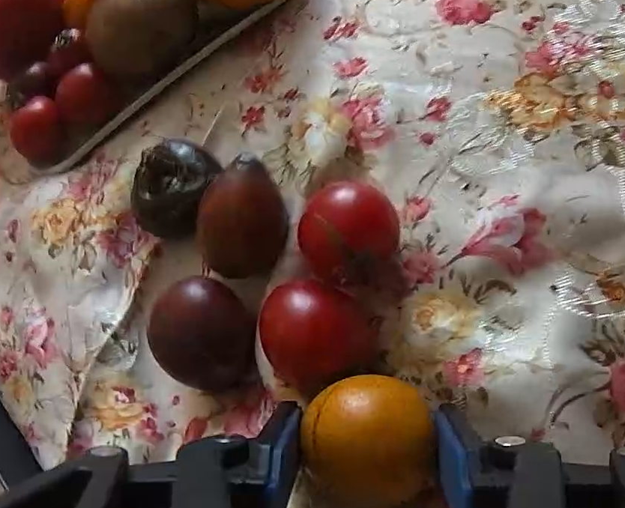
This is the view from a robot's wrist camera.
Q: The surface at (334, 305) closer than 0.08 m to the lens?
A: No
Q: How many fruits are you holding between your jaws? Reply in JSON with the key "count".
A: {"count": 1}
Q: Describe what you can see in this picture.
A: A gripper holds a round fruit above a floral cloth, with more red and dark fruits lying nearby and a tray of produce in the top left corner.
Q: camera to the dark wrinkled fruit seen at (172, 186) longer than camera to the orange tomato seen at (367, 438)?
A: Yes
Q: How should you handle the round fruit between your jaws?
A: Hold it gently and avoid squeezing hard, so its skin doesn't split or bruise.
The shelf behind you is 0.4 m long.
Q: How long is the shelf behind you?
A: 0.4 m
